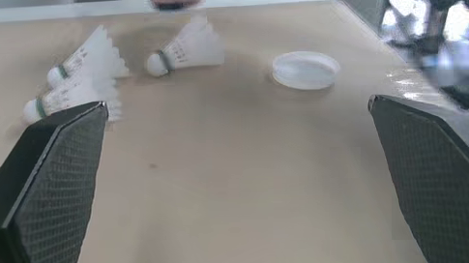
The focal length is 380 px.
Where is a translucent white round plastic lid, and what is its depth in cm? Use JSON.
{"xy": [299, 71], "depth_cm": 39.0}
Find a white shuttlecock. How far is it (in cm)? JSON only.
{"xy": [196, 46], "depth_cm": 40.5}
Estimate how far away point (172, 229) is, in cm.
22.2
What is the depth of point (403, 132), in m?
0.086
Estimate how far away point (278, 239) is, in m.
0.212
